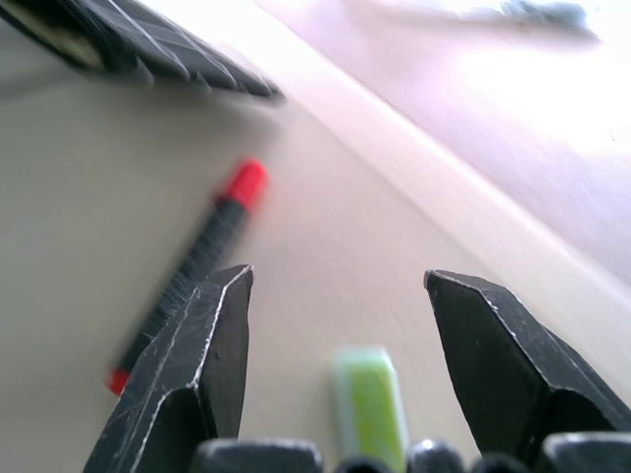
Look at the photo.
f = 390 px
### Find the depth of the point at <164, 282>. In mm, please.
Roughly 175mm.

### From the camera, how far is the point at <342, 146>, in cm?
Roughly 23.7cm.

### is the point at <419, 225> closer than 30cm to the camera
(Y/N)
Y.

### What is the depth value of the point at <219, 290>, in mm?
Roughly 76mm.

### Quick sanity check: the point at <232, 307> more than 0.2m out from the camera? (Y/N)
N.

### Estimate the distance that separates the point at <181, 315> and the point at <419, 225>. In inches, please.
Roughly 6.4in.

